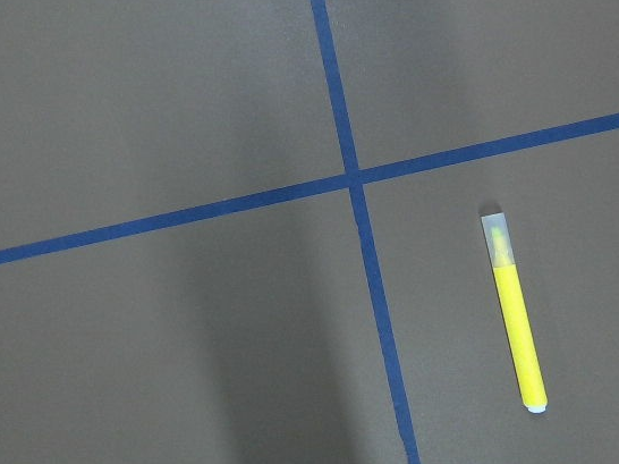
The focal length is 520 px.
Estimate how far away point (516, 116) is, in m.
0.36
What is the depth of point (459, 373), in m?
0.36
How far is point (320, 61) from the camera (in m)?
0.37
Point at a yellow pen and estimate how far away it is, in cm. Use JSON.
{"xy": [494, 224], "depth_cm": 35.4}
